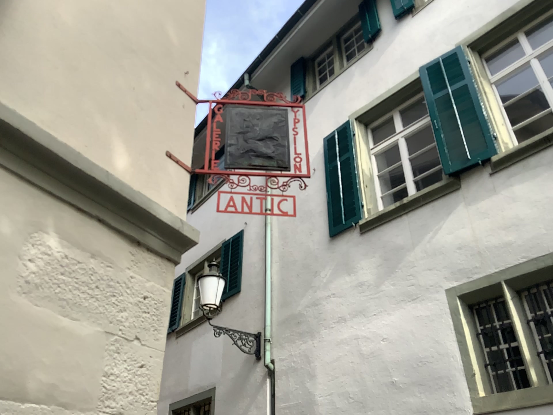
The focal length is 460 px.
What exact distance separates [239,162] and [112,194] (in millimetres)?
891

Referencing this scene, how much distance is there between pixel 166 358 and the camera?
216 cm

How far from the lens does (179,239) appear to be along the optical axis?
7.66ft

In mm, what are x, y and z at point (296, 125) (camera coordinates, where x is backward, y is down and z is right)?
(-2867, -514, 149)

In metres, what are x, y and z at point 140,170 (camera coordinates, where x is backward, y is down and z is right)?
(-2.28, -0.18, -0.65)

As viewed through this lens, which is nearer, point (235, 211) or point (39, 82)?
point (39, 82)

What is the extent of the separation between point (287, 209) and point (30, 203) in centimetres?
134

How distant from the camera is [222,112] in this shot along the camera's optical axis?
291 centimetres

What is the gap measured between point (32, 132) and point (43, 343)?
771 mm

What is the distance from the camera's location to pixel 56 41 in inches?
81.9

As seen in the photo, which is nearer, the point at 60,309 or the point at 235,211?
the point at 60,309

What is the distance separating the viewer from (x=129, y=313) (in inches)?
77.6

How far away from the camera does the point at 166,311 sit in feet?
7.11

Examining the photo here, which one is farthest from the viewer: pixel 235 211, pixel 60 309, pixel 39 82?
pixel 235 211

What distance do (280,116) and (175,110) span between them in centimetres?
65

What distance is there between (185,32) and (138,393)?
2.27 metres

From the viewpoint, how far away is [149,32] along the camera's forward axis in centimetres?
273

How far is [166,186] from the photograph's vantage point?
2430 millimetres

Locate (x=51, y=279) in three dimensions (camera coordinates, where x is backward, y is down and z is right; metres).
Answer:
(-1.70, 0.26, -0.82)

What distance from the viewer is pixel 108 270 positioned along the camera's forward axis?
1.94m

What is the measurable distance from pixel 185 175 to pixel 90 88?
686mm

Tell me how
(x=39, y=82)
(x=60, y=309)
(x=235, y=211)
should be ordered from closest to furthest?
(x=60, y=309)
(x=39, y=82)
(x=235, y=211)
